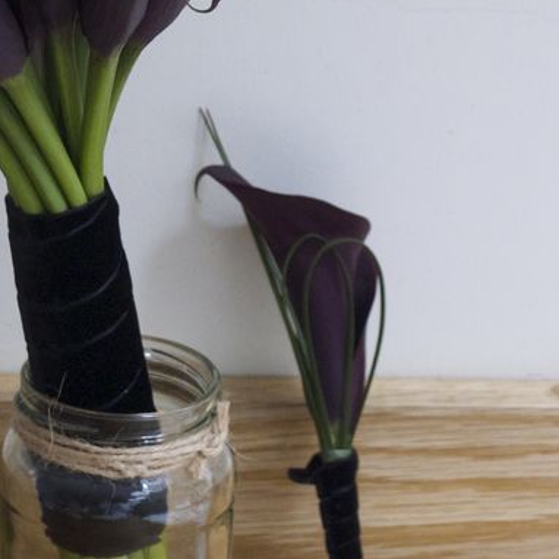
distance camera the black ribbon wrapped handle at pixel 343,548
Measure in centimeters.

roughly 78.4 cm

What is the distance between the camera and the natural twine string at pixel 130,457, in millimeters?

roughly 686 mm

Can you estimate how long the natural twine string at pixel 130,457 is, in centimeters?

roughly 6.1 cm

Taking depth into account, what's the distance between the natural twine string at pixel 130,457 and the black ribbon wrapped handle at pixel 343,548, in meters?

roughly 0.135 m

